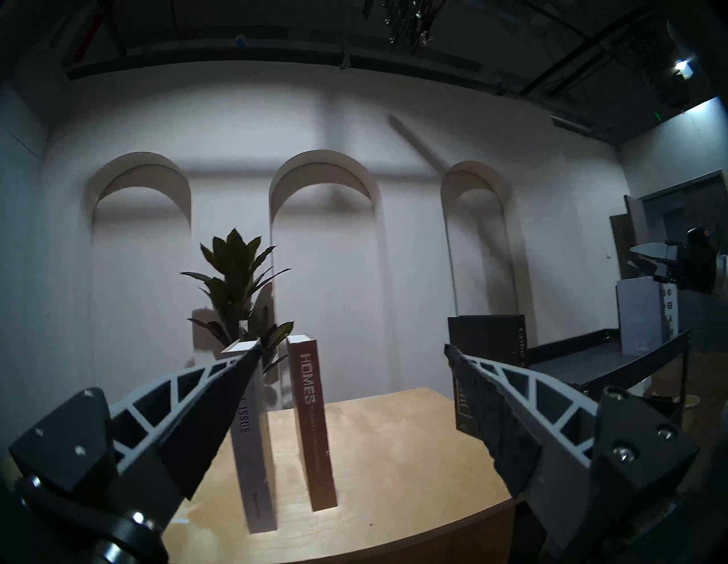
How far back from the lens is the spot at <264, 174>? In centimetres, please. Use a full sentence. -> The spot at <264, 174> appears at a camera distance of 181 cm.
which one closer to camera, the spot at <231, 72> or the spot at <208, 498>? Use a full sentence. -> Checking the spot at <231, 72> against the spot at <208, 498>, the one with less depth is the spot at <208, 498>.
Is the spot at <110, 239> in excess of 100 cm from the lens? Return a boolean. -> true
depth from camera for the spot at <408, 75>
In centimetres, please. Use a full sentence. -> The distance from the camera to the spot at <408, 75> is 228 cm.
I'd like the distance from the camera to the spot at <624, 273>. In centimetres, please. Use a full sentence. -> The spot at <624, 273> has a depth from the camera of 288 cm.
